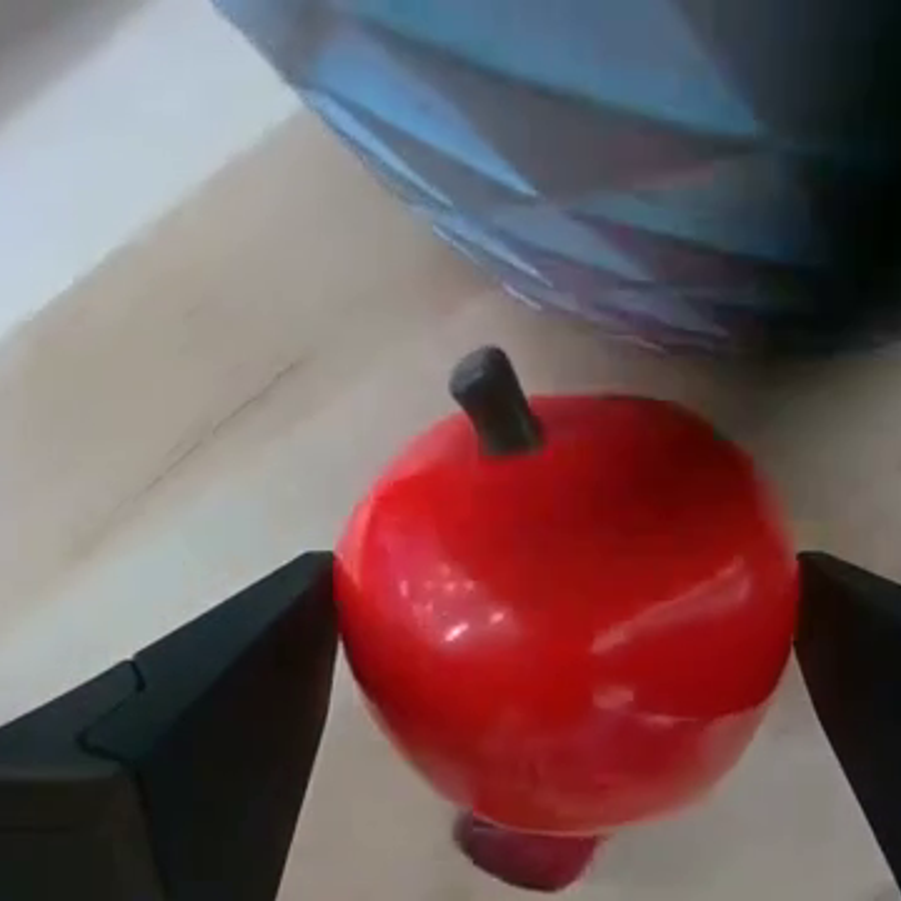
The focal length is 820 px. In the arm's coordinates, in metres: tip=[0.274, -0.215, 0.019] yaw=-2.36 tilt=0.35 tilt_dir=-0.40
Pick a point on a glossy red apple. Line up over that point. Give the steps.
Glossy red apple: pixel (564, 614)
Going straight down, the gripper lands at: (587, 584)
Gap right in the image ≈ -0.001 m
Gap up in the image ≈ 0.002 m
Image right, in the arm's axes = (cos(yaw), sin(yaw)) = (cos(-2.36), sin(-2.36)) = (-0.710, -0.704)
Image up, in the arm's axes = (-sin(yaw), cos(yaw)) = (0.704, -0.710)
Move = gap right · image right + gap up · image up = -0.001 · (-0.710, -0.704) + 0.002 · (0.704, -0.710) = (0.002, -0.001) m
New position = tip + move = (0.274, -0.215) + (0.002, -0.001) = (0.276, -0.216) m
Distance to move = √(0.002² + (-0.001)²) = 0.002 m
Lined up already (within 0.02 m)? 0.002 < 0.02, so yes
